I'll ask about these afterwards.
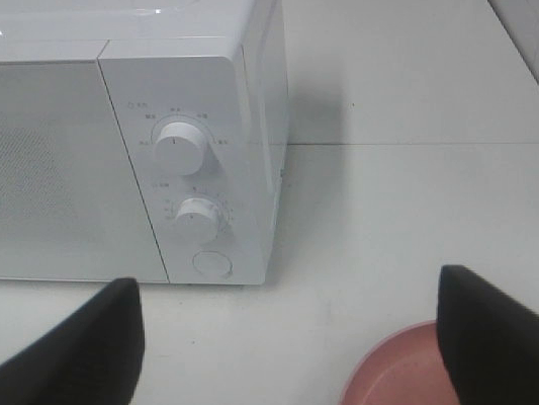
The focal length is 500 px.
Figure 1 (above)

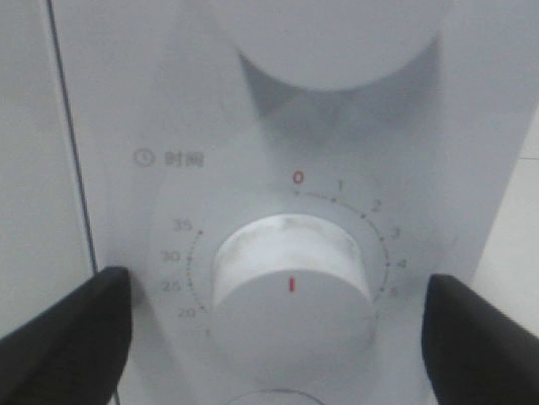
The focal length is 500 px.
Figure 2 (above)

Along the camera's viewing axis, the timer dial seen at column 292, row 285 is 103 millimeters out.
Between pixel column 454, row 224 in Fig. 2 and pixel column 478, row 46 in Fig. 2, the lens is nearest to pixel column 478, row 46 in Fig. 2.
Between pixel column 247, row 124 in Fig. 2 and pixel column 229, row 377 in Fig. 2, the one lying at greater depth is pixel column 229, row 377 in Fig. 2.
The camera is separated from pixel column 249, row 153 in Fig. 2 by 102 millimeters.
